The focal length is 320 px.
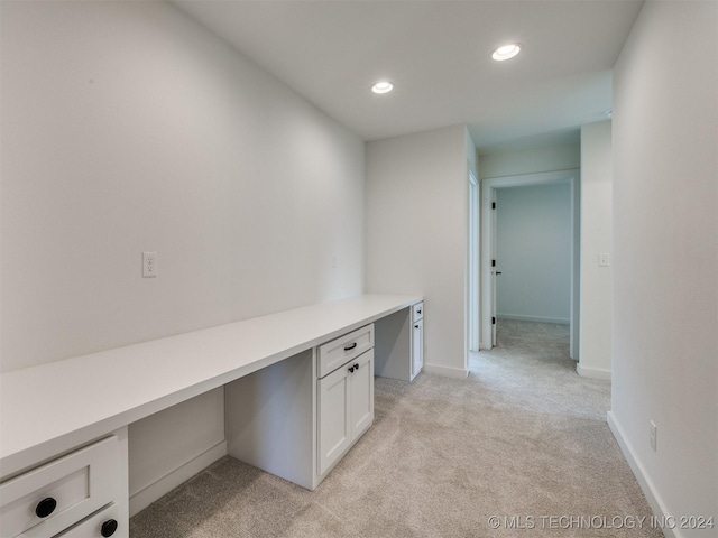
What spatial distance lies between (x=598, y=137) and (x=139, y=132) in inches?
144

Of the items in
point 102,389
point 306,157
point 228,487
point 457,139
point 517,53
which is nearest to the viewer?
point 102,389

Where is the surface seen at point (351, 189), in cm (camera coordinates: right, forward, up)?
(-7, 321, 78)

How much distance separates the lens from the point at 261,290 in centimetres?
211

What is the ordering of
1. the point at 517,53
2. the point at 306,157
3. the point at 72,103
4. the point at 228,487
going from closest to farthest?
the point at 72,103 → the point at 228,487 → the point at 517,53 → the point at 306,157

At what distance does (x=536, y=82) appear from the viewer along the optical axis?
2.30m

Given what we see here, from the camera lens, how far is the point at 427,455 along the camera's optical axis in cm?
188

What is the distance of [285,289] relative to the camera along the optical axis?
2322 mm

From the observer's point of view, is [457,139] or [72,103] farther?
[457,139]

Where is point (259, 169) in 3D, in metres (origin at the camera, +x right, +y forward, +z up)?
(-0.64, 2.08, 0.64)

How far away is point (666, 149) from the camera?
1.33 meters

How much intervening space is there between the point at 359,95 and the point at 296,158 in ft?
2.28

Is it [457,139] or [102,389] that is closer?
[102,389]

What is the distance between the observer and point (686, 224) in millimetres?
1177

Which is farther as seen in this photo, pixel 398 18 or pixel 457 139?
pixel 457 139

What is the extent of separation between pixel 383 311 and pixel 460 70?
66.9 inches

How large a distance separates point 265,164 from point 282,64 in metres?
0.63

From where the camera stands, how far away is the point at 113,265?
1364 millimetres

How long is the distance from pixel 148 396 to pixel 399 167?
9.75 ft

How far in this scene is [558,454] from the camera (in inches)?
74.4

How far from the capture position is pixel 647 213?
1521mm

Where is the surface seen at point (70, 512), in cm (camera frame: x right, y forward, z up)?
(-67, 75, -56)

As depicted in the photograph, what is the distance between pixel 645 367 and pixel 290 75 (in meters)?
2.65
